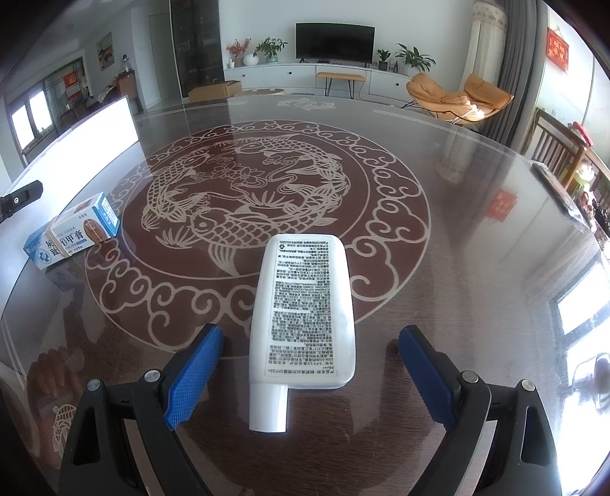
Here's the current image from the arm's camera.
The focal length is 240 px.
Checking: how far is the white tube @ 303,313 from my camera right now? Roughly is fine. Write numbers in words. one hundred nine millimetres
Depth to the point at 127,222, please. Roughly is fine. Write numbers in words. one hundred seventy-four millimetres
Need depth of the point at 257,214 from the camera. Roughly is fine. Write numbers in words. one hundred seventy-five millimetres
